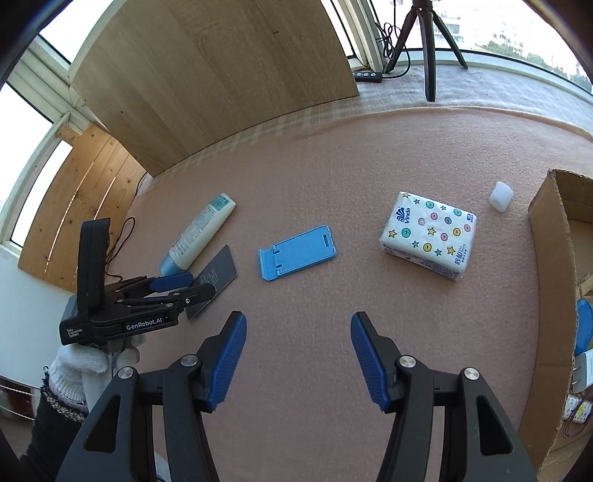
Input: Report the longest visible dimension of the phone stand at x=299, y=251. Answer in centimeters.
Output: 7.8 centimeters
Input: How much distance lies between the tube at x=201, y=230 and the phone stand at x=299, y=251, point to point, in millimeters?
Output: 140 millimeters
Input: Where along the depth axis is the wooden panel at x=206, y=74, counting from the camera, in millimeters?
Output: 276 millimeters
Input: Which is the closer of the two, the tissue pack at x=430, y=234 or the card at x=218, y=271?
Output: the tissue pack
